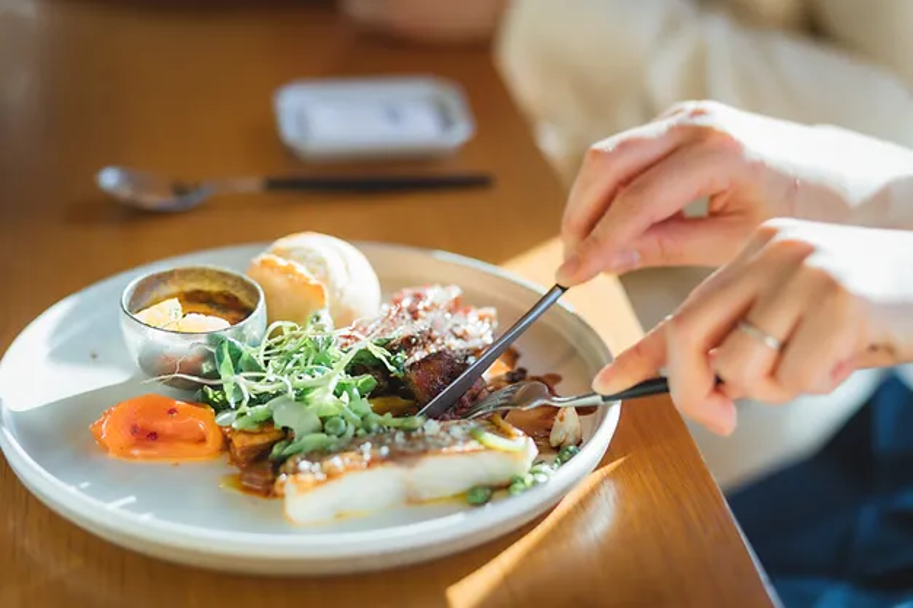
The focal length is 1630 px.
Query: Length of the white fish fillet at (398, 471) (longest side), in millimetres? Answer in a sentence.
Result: Judging from the image, the white fish fillet at (398, 471) is about 89 millimetres long.
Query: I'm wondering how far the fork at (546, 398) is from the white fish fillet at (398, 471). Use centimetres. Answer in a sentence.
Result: The 3D distance between the white fish fillet at (398, 471) and the fork at (546, 398) comes to 7 centimetres.
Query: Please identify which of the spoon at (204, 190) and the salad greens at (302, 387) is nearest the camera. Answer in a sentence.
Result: Comparing how far the spoon at (204, 190) and the salad greens at (302, 387) are from the camera, the nearer is the salad greens.
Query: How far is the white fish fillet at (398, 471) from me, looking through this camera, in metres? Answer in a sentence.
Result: In camera coordinates, the white fish fillet at (398, 471) has a depth of 0.55 metres.
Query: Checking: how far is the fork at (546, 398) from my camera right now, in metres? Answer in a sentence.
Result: From the lens, the fork at (546, 398) is about 0.60 metres away.
